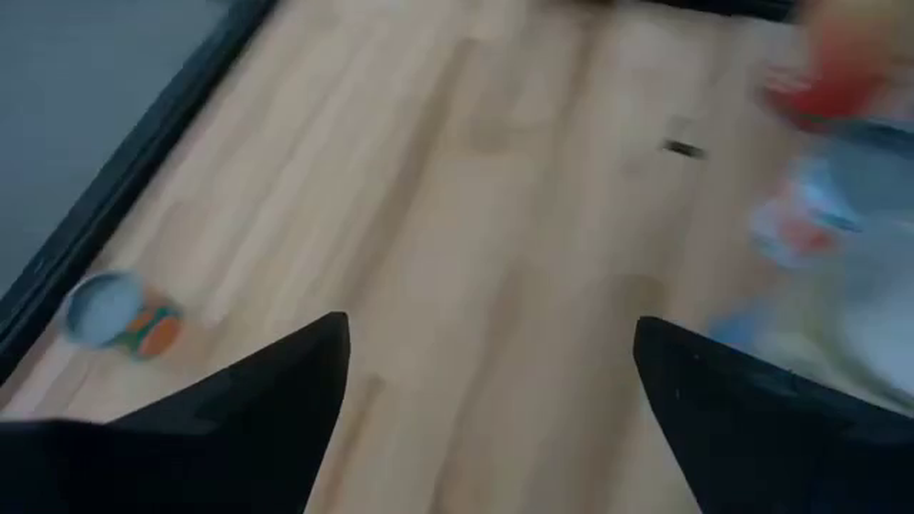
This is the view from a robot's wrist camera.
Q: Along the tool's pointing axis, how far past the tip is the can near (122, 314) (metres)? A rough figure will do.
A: Looks like 0.23 metres.
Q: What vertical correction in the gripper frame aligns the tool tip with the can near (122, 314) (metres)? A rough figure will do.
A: Shift 0.11 metres down.
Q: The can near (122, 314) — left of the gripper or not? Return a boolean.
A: true
